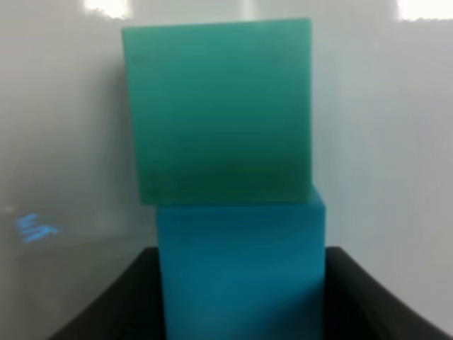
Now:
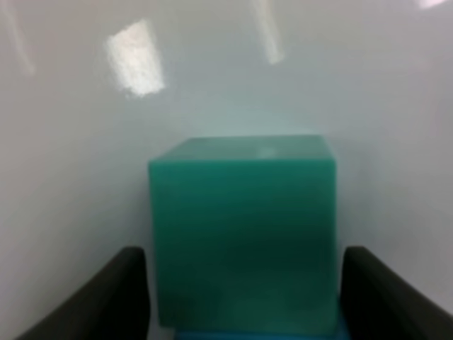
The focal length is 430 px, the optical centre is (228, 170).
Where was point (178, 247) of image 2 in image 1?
[146, 93]
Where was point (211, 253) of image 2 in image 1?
[178, 106]
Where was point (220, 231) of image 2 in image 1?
[192, 87]
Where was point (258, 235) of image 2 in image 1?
[229, 99]
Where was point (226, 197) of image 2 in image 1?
[208, 52]
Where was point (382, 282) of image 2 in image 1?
on the gripper
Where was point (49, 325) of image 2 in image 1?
on the gripper
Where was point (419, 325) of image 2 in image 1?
on the gripper
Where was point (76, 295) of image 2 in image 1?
on the gripper
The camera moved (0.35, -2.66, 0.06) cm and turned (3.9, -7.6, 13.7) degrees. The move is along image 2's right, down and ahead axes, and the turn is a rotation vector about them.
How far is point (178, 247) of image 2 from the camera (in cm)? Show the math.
In image 1: (146, 93)
Lens distortion: small
Corrected for the turn = (146, 93) rotated by (-3.9, 7.6, -13.7) degrees = (192, 138)
Disparity in y = 138 - 247 = -109 px
Pixels from centre = 138 - 170 = -32 px
Depth = (focal length * move down - pixels from centre * move ahead) / disparity = (430 * (-2.66) - (-32) * 0.06) / (-109) = (-1143.8 - (-1.92)) / (-109) = -1141.88 / (-109) = 10.5 cm
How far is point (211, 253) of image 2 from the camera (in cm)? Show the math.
In image 1: (178, 106)
Lens distortion: small
Corrected for the turn = (178, 106) rotated by (-3.9, 7.6, -13.7) degrees = (225, 143)
Disparity in y = 143 - 253 = -110 px
Pixels from centre = 143 - 170 = -27 px
Depth = (focal length * move down - pixels from centre * move ahead) / disparity = (430 * (-2.66) - (-27) * 0.06) / (-110) = (-1143.8 - (-1.62)) / (-110) = -1142.18 / (-110) = 10.4 cm
